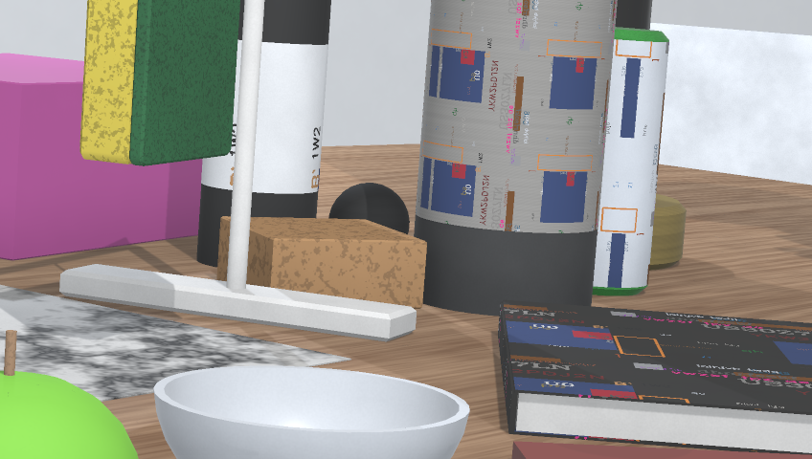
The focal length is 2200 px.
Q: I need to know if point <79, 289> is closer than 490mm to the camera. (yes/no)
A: no
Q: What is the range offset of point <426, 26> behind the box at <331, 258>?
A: My estimate is 3359mm.
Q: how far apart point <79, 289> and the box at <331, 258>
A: Best guess: 114mm.
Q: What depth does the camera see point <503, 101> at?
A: Estimated at 1008mm.
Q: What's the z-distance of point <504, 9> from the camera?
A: About 1003mm.
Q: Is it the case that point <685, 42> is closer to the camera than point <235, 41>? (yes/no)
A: no
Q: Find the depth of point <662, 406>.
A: Looks like 764mm.
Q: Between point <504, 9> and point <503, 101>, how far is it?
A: Roughly 42mm in a straight line.
